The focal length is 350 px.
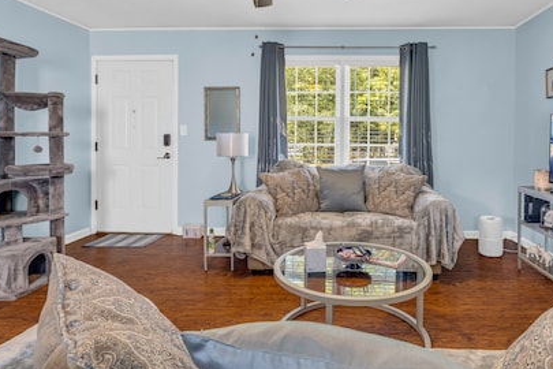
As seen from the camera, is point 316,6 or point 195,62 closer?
point 316,6

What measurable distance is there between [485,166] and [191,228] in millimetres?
3432

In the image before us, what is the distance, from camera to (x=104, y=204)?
4610mm

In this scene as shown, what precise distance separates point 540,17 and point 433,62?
3.64 ft

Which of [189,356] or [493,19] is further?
[493,19]

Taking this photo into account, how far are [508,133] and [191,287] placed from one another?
3608mm

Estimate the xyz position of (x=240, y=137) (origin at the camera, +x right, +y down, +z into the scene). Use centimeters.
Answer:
(-32, -49, 360)

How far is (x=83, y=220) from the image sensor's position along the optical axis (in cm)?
452

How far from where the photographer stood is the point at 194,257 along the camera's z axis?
371cm

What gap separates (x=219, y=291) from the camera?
2.93 metres

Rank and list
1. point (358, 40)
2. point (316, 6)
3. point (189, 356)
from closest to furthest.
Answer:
point (189, 356), point (316, 6), point (358, 40)

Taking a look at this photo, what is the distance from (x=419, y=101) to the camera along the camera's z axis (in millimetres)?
3630

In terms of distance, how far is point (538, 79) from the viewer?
3.11 meters

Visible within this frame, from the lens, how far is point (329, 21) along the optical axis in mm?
3607

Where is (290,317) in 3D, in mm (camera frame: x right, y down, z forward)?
(112, 811, 2338)

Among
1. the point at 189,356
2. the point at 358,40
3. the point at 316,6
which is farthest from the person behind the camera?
the point at 358,40

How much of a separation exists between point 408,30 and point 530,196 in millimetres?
2174

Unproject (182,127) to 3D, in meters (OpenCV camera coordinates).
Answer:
(-1.06, -0.69, 4.31)

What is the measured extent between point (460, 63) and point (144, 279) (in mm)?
3819

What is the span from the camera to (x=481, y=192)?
3779 millimetres

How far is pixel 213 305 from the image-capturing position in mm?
2706

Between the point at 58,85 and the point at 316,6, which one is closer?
the point at 316,6

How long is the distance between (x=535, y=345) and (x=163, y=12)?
4.00 m
